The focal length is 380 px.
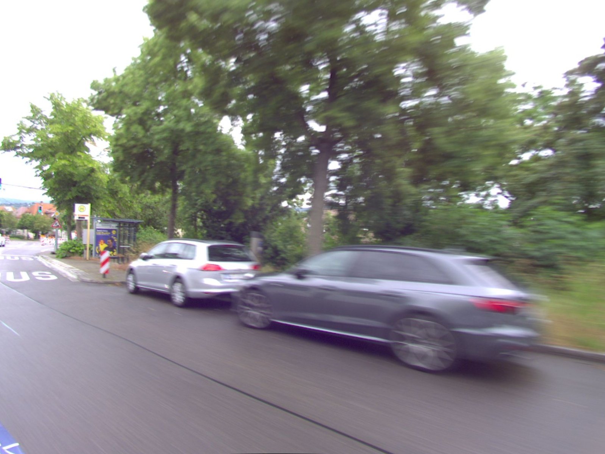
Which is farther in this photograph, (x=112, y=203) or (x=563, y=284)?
(x=112, y=203)

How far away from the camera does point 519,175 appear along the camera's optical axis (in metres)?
12.8

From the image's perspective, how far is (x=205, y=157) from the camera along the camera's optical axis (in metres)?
12.5

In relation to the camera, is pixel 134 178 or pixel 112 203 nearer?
pixel 134 178

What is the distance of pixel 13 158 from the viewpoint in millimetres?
23851

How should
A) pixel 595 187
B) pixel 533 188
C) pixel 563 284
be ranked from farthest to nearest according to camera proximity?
pixel 533 188 → pixel 595 187 → pixel 563 284

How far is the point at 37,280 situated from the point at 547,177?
16.5 meters

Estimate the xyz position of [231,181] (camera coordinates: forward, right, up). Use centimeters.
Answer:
(1420, -272, 167)

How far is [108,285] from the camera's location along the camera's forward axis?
39.2 feet

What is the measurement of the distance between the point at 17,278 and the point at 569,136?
63.2 feet

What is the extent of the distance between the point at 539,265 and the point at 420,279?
6974 millimetres

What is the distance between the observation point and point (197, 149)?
42.8ft

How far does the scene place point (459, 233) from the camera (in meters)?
11.8

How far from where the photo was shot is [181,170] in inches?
572

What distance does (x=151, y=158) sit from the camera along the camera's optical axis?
14.3 m

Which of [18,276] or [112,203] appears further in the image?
[112,203]

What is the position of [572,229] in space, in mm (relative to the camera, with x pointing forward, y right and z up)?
(9100, 6200, -61)

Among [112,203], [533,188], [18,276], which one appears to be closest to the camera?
[533,188]

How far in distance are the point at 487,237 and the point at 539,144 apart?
219 inches

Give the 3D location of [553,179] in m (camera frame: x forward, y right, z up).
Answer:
(10.85, 6.90, 1.27)

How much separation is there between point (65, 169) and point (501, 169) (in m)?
24.6

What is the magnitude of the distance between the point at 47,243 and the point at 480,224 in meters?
77.5

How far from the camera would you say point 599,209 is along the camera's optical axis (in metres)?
11.4
